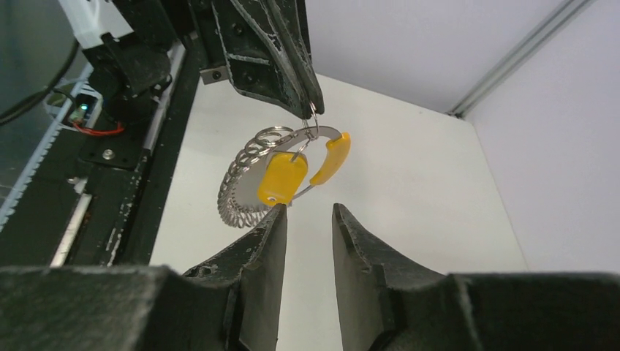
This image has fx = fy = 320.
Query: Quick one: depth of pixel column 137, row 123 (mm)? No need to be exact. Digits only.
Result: 474
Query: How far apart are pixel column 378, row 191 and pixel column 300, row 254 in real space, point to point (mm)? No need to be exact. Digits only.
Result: 210
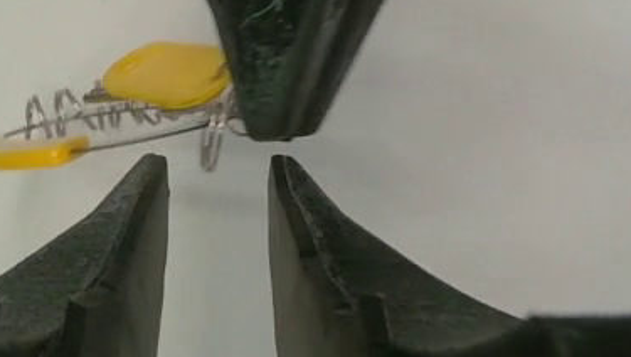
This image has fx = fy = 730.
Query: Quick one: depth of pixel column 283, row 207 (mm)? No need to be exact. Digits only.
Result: 124
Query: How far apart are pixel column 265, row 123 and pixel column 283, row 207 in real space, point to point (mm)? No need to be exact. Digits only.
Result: 28
